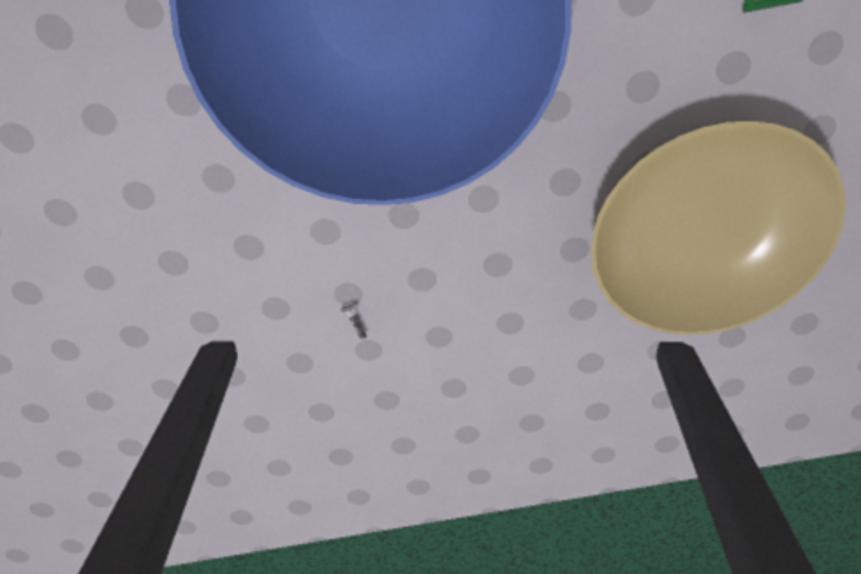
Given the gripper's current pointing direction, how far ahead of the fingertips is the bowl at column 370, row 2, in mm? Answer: Approximately 279 mm.
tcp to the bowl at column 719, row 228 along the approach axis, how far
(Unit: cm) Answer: Still 28.4 cm.
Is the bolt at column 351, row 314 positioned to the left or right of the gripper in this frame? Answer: That's left.
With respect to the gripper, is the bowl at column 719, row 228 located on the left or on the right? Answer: I'd say right.
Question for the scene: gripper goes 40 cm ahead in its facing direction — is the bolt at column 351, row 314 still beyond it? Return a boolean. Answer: False
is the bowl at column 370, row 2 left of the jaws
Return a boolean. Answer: True
